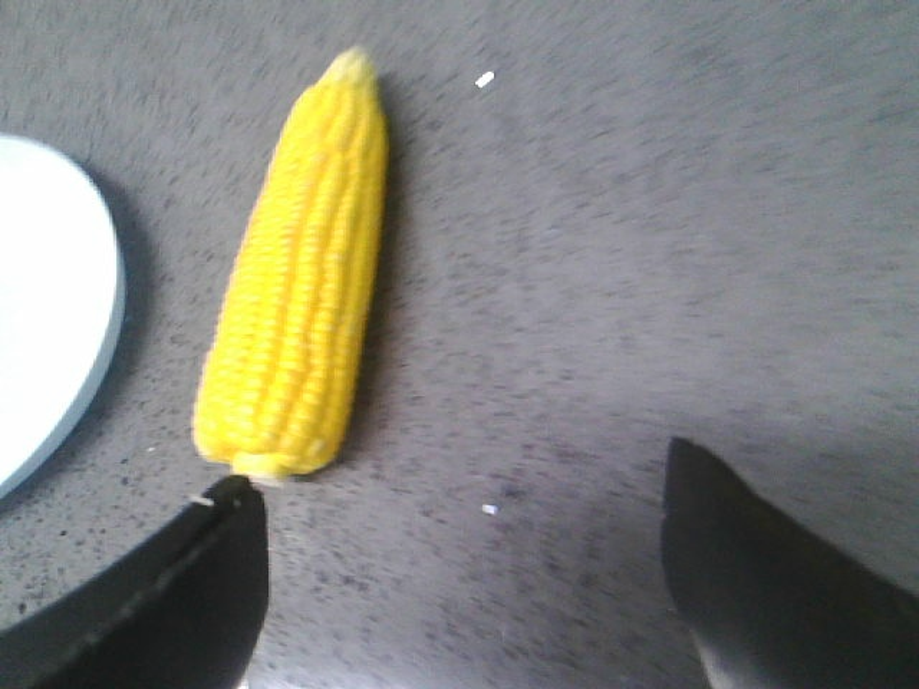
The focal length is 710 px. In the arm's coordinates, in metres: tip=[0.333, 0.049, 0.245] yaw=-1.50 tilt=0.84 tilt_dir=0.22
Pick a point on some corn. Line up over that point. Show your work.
Corn: pixel (276, 394)
Where the gripper would land: (538, 605)
Gap right in the picture ≈ -0.075 m
Gap up in the picture ≈ 0.059 m
Picture right, in the arm's axes = (cos(yaw), sin(yaw)) = (cos(-1.50), sin(-1.50)) = (0.071, -0.997)
Picture up, in the arm's axes = (-sin(yaw), cos(yaw)) = (0.997, 0.071)
Move = gap right × picture right + gap up × picture up = -0.075 × (0.071, -0.997) + 0.059 × (0.997, 0.071) = (0.053, 0.079) m
New position = tip + move = (0.333, 0.049) + (0.053, 0.079) = (0.386, 0.128) m
Length of the move = √(0.053² + 0.079²) = 0.095 m
Already lined up (within 0.02 m)? 0.095 ≥ 0.02, so no
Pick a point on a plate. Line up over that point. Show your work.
Plate: pixel (62, 280)
Where the gripper would land: (538, 605)
Gap right in the picture ≈ -0.192 m
Gap up in the picture ≈ 0.133 m
Picture right, in the arm's axes = (cos(yaw), sin(yaw)) = (cos(-1.50), sin(-1.50)) = (0.071, -0.997)
Picture up, in the arm's axes = (-sin(yaw), cos(yaw)) = (0.997, 0.071)
Move = gap right × picture right + gap up × picture up = -0.192 × (0.071, -0.997) + 0.133 × (0.997, 0.071) = (0.119, 0.201) m
New position = tip + move = (0.333, 0.049) + (0.119, 0.201) = (0.452, 0.250) m
Length of the move = √(0.119² + 0.201²) = 0.234 m
Already lined up (within 0.02 m)? 0.234 ≥ 0.02, so no
